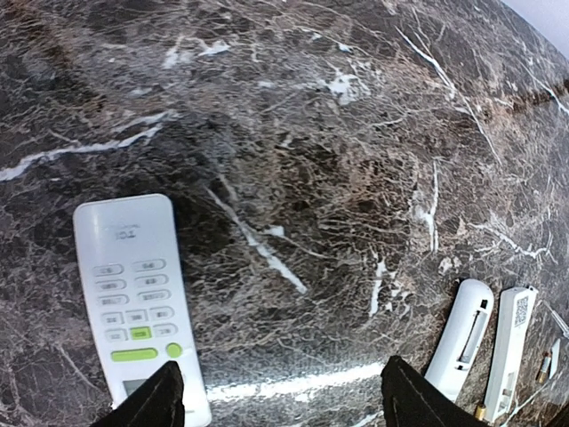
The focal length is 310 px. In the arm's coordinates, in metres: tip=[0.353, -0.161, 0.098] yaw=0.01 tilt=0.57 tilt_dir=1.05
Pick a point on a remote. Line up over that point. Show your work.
Remote: pixel (125, 236)
Where the gripper would land: (239, 316)
Offset right in the image ≈ -0.061 m
Offset up in the image ≈ 0.048 m
Image right, in the arm's axes = (cos(yaw), sin(yaw)) = (cos(0.01), sin(0.01)) = (1.000, 0.010)
Image up, in the arm's axes = (-sin(yaw), cos(yaw)) = (-0.010, 1.000)
Move = offset right · image right + offset up · image up = -0.061 · (1.000, 0.010) + 0.048 · (-0.010, 1.000) = (-0.061, 0.047) m
Goal = tip + move = (0.353, -0.161) + (-0.061, 0.047) = (0.292, -0.114) m
Length of the move = √((-0.061)² + 0.047²) = 0.077 m
Lined up already (within 0.02 m)? 0.077 ≥ 0.02, so no
